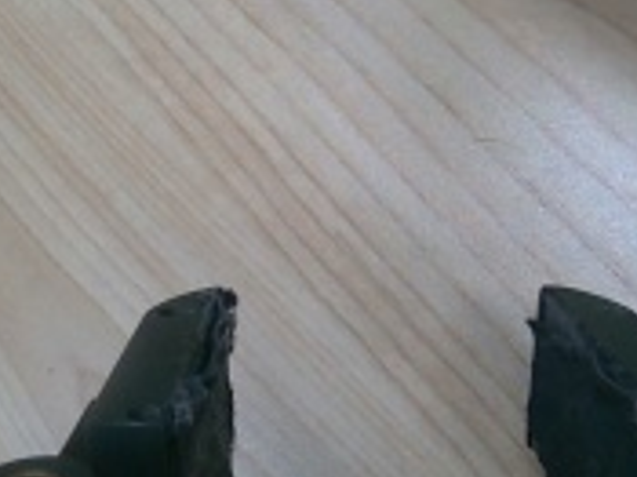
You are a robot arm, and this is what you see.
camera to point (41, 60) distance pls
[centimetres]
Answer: 18.1 cm.
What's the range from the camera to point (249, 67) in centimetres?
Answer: 15.9 cm.
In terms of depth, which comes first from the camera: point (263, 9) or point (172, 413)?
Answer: Point (172, 413).
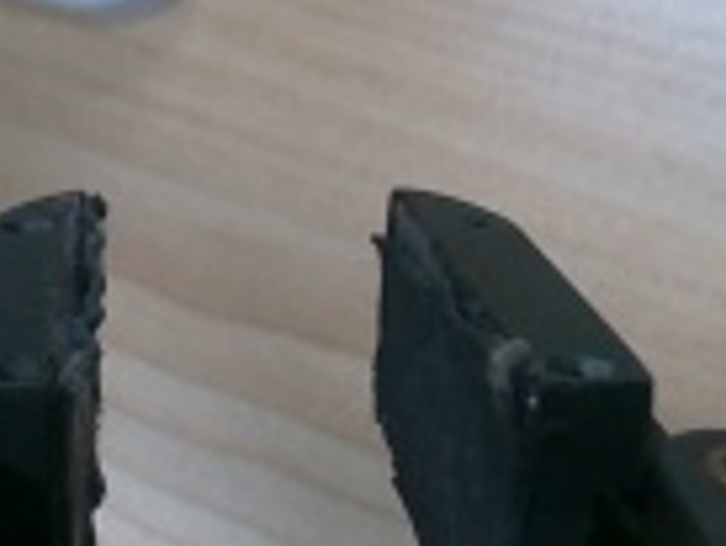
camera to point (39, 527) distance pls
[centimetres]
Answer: 7.7 cm.
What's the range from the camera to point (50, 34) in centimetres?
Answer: 19.6 cm.
